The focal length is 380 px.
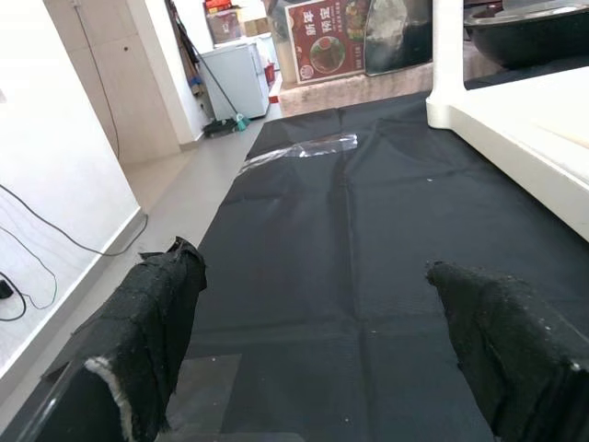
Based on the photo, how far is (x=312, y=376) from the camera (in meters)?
0.22

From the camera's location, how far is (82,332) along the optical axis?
63mm

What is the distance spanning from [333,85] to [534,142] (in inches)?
26.12

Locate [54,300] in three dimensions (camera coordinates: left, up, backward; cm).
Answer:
(85.5, -28.1, -130.0)

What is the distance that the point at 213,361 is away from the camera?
0.790ft

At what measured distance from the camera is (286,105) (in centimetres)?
93.6

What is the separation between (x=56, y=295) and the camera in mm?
1313

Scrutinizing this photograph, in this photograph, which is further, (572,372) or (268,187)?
(268,187)

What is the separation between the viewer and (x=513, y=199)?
0.33 m

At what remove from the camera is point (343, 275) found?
0.941 ft

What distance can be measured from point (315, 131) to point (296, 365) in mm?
437

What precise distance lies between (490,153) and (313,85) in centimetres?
63.4

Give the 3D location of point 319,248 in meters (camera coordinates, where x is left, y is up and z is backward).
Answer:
(-0.018, -0.024, -0.325)

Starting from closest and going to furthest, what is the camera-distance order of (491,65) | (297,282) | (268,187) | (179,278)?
(179,278)
(297,282)
(268,187)
(491,65)

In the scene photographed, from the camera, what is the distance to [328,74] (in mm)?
940

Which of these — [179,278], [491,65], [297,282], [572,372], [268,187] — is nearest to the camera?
[572,372]

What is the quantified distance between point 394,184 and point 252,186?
0.17 m

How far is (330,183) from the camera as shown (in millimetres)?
427

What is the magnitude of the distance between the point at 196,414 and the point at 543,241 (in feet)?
0.85

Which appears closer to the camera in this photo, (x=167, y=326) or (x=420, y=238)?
(x=167, y=326)

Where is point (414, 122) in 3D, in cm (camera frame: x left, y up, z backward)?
(-16.7, 14.2, -54.2)

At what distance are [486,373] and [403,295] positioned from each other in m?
0.18

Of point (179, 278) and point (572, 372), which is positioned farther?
point (179, 278)
